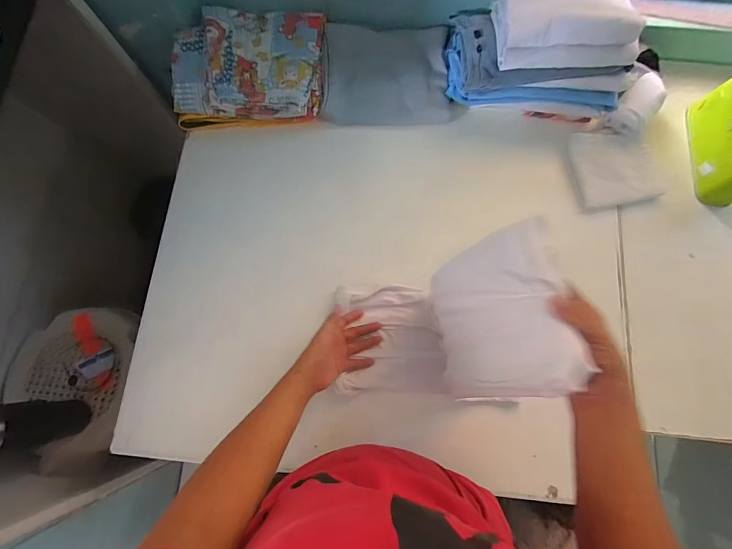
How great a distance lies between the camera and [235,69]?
589 millimetres

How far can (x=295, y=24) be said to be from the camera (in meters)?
0.629

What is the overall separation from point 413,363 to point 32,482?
79.1 centimetres

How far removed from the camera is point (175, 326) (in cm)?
60.7

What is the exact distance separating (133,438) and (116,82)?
2.871 feet

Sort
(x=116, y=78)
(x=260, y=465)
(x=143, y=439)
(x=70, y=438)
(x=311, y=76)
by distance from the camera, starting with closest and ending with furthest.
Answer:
(x=260, y=465), (x=143, y=439), (x=311, y=76), (x=70, y=438), (x=116, y=78)

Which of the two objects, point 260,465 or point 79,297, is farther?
point 79,297

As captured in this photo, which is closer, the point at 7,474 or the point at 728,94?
the point at 728,94

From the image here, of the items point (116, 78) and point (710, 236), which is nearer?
point (710, 236)

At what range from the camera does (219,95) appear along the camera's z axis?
1.897 feet

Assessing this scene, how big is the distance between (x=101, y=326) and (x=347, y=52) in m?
0.765

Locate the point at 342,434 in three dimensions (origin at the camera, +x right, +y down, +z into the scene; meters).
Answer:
(-0.037, 0.246, 0.523)

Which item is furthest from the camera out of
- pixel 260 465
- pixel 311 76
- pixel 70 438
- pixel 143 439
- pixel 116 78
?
pixel 116 78

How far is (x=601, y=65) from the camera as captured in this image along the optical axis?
1.808 feet

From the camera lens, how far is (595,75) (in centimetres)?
56.6

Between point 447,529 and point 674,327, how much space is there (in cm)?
65.7

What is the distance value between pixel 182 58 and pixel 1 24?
222 mm

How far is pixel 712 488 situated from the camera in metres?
1.131

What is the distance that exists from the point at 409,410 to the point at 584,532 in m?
0.255

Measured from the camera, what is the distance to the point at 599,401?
31.0 cm

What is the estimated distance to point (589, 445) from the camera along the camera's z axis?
1.024ft

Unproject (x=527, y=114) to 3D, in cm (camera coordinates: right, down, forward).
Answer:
(30.0, -29.7, 63.1)

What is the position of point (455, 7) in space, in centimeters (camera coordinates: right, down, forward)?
(15.9, -47.2, 60.1)
